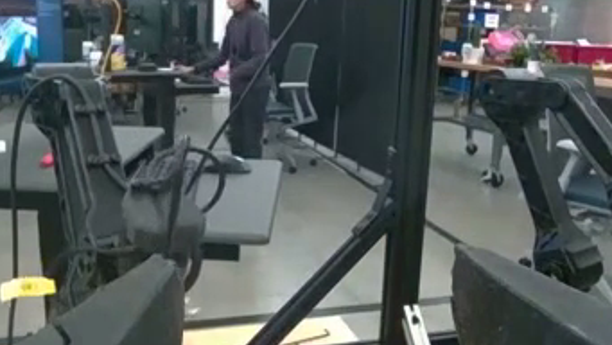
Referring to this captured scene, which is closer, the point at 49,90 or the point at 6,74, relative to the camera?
the point at 49,90

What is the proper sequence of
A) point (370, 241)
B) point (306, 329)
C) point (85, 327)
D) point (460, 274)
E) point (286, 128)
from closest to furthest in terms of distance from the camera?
point (85, 327) < point (460, 274) < point (370, 241) < point (306, 329) < point (286, 128)

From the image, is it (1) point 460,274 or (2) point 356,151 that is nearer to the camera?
(1) point 460,274

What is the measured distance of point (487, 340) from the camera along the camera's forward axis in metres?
0.094

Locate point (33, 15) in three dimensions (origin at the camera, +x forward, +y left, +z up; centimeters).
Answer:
(138.0, 67.6, 38.9)

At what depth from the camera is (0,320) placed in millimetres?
2314

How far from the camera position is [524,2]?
553.4 centimetres

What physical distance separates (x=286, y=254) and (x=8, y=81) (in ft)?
6.711

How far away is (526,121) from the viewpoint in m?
0.795

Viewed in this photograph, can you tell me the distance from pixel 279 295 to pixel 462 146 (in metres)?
3.490

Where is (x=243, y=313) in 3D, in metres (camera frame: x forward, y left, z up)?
(2.474, 0.272, -0.599)

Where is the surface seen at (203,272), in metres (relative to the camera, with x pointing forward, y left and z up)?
(2.849, 0.510, -0.491)

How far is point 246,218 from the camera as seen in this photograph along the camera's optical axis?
1.108 meters

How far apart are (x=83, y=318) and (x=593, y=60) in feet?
13.396

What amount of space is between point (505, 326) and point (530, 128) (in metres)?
0.761

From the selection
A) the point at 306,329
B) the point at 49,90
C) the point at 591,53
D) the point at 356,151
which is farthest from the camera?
the point at 356,151

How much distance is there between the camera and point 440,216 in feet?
12.697

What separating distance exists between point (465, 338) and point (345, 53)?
4807 mm

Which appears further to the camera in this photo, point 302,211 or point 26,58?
point 302,211

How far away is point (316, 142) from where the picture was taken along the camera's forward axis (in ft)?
17.228

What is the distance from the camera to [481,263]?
96 mm

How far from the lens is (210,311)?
2.470m

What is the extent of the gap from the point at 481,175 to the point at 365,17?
5.255 ft
